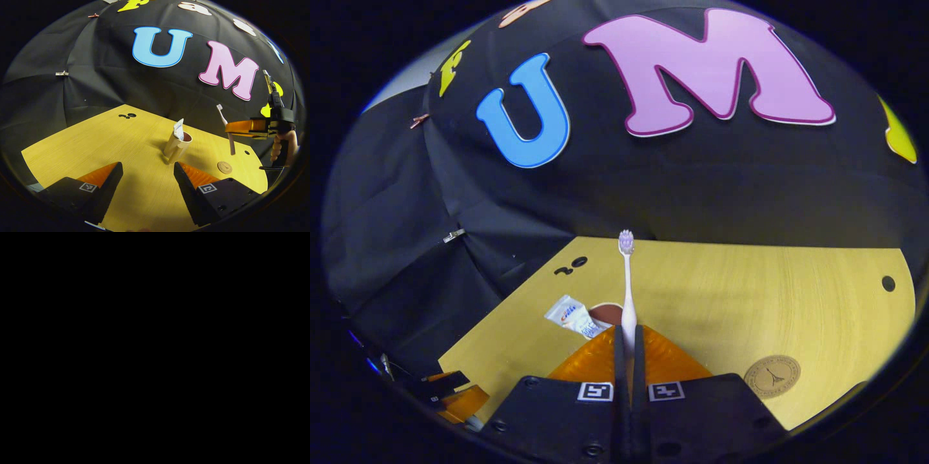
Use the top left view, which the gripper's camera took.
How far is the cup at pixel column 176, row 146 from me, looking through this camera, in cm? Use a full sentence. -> Looking through the camera, the cup at pixel column 176, row 146 is about 27.6 cm away.
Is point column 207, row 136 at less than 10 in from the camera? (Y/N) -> N
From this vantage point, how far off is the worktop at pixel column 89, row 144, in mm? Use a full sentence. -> Looking through the camera, the worktop at pixel column 89, row 144 is about 289 mm away.
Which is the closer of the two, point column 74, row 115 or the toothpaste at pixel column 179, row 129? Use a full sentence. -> Of point column 74, row 115 and the toothpaste at pixel column 179, row 129, the shallower in depth is the toothpaste at pixel column 179, row 129.
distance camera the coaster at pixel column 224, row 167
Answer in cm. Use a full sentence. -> The estimated depth of the coaster at pixel column 224, row 167 from the camera is 31.7 cm.
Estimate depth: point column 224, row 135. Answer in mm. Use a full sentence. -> The distance between the lens and point column 224, row 135 is 585 mm.
